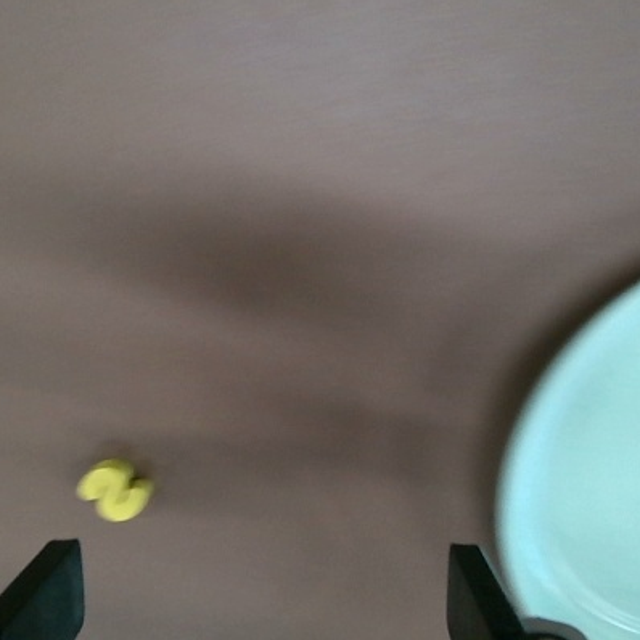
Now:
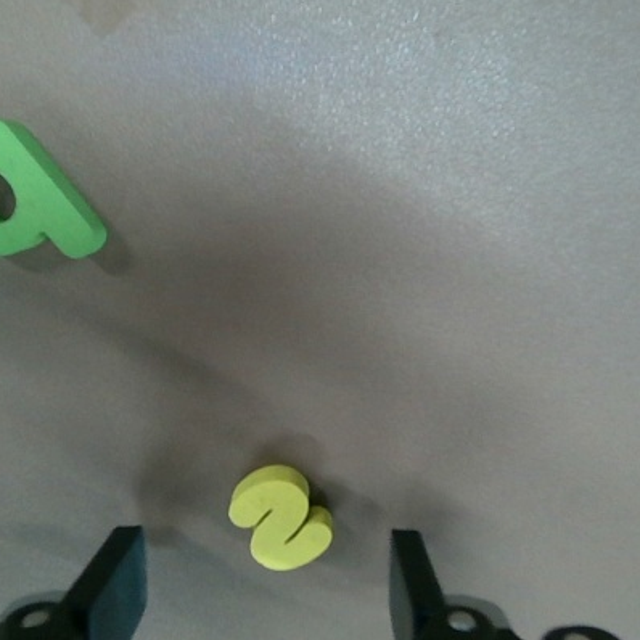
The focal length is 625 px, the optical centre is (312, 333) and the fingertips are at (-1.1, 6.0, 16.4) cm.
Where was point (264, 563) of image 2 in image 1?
[110, 518]
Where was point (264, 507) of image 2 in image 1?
[101, 485]
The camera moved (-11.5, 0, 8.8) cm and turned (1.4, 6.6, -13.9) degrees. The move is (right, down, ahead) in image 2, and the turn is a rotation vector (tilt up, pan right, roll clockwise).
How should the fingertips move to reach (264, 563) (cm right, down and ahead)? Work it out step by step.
In image 1: (110, 518)
Lens distortion: small
Corrected for the turn = (110, 518) rotated by (-1.4, -6.6, 13.9) degrees = (-18, 478)
Disparity in x = -18 − 264 = -282 px
Pixels from centre = -18 − 312 = -330 px
Depth = (focal length × move right − pixels from centre × move ahead) / disparity = (625 × (-11.5) − (-330) × 8.8) / (-282) = (-7187.5 − (-2904)) / (-282) = -4283.5 / (-282) = 15.2 cm
Right of the camera = (x − centre x) × depth / focal length = (264 − 312) × 15.2 / 625 = -1.2 cm
Down from the camera = (y − centre y) × depth / focal length = (563 − 333) × 15.2 / 625 = 5.6 cm
Offset = (right, down, depth) − fingertips = (-1.2, 5.6, 15.2) − (-1.1, 6.0, 16.4) = (-0.1, -0.4, -1.2) cm
Between the fingers? yes
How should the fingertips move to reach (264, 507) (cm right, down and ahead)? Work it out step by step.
In image 1: (101, 485)
Lens distortion: small
Corrected for the turn = (101, 485) rotated by (-1.4, -6.6, 13.9) degrees = (-18, 442)
Disparity in x = -18 − 264 = -282 px
Pixels from centre = -18 − 312 = -330 px
Depth = (focal length × move right − pixels from centre × move ahead) / disparity = (625 × (-11.5) − (-330) × 8.8) / (-282) = (-7187.5 − (-2904)) / (-282) = -4283.5 / (-282) = 15.2 cm
Right of the camera = (x − centre x) × depth / focal length = (264 − 312) × 15.2 / 625 = -1.2 cm
Down from the camera = (y − centre y) × depth / focal length = (507 − 333) × 15.2 / 625 = 4.2 cm
Offset = (right, down, depth) − fingertips = (-1.2, 4.2, 15.2) − (-1.1, 6.0, 16.4) = (-0.1, -1.8, -1.2) cm
Between the fingers? no
